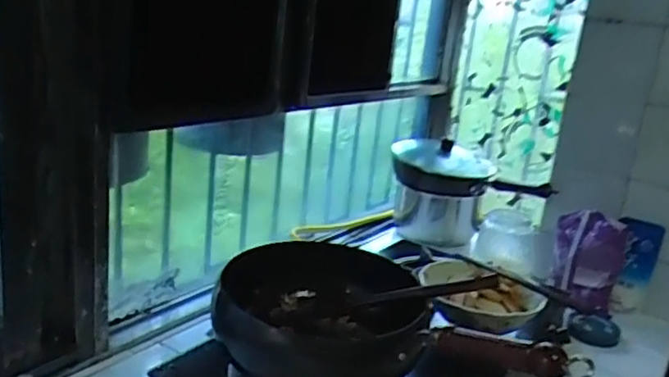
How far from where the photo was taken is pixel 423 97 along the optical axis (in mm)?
1684

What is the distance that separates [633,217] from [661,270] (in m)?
0.110

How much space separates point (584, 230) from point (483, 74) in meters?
0.690

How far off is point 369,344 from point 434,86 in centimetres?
117.3

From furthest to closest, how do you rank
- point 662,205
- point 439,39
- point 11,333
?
point 439,39
point 662,205
point 11,333

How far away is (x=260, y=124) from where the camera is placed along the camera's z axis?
43.95 inches

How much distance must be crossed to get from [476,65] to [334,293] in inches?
42.90

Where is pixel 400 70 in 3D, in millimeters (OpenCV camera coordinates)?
(212, -378, 1982)

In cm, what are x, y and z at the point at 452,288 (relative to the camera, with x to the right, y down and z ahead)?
(14.1, 12.1, 74.1)

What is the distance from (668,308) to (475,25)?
91.0cm

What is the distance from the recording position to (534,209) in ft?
5.204

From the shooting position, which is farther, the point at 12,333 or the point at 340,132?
the point at 340,132

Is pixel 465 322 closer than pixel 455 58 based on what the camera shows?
Yes

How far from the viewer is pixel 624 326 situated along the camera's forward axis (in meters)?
1.198

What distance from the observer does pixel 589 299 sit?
3.895ft

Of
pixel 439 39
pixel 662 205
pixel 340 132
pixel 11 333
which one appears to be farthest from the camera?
pixel 439 39

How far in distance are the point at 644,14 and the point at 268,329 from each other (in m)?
0.949

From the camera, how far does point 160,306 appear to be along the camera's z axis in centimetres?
100.2

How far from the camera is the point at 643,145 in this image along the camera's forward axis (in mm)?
1192

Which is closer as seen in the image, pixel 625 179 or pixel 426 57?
pixel 625 179

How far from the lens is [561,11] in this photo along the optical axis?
1.608 meters

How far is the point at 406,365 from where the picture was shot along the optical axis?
0.699 meters

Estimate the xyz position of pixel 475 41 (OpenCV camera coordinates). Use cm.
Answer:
(39.9, -41.6, 174.4)
